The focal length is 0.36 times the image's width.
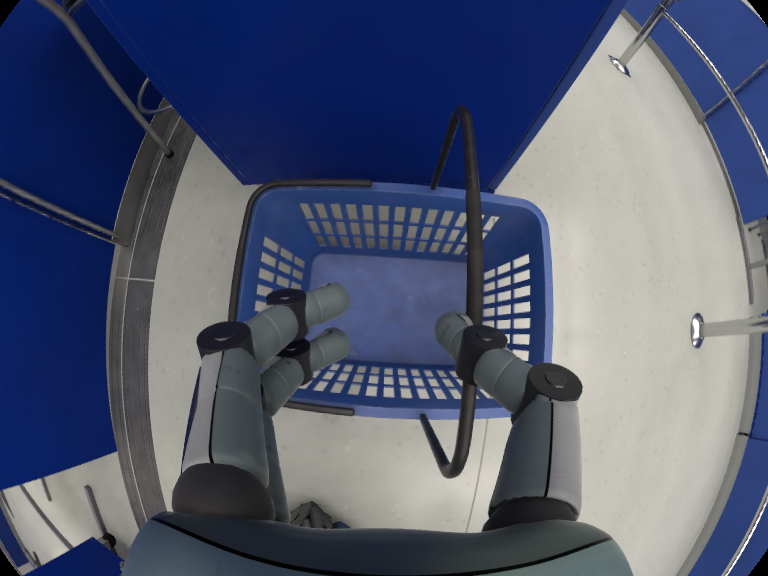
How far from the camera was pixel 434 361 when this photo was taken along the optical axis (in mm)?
540

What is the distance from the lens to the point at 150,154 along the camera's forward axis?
609 mm

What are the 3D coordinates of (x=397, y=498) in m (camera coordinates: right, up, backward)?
(0.030, -0.465, -0.496)

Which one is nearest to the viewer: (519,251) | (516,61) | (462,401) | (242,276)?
(462,401)

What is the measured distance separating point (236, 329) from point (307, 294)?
36mm

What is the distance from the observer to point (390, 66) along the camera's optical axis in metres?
0.228

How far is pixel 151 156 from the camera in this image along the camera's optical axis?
2.022 ft

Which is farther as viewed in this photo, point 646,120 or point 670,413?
point 646,120

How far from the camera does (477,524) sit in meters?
0.479

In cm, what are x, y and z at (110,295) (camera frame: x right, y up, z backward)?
(-83.9, -2.3, -56.6)

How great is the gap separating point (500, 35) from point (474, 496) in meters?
0.788

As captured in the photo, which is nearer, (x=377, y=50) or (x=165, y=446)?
(x=377, y=50)

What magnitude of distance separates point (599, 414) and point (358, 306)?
669 mm

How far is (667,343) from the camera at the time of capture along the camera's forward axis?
1.764 feet

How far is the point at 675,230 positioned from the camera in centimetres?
59.5

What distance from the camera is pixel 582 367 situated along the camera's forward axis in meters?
0.536

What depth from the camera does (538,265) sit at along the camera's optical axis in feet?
1.154

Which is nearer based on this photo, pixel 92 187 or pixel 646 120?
pixel 92 187

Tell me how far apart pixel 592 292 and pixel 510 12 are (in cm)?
64.1

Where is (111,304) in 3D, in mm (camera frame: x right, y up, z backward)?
(-828, -50, -562)

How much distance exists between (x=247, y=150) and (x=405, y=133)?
10.00 inches

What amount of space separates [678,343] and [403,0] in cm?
110.9

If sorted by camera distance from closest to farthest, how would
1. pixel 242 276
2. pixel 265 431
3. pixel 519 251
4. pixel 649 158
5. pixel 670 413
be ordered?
pixel 265 431, pixel 242 276, pixel 519 251, pixel 670 413, pixel 649 158
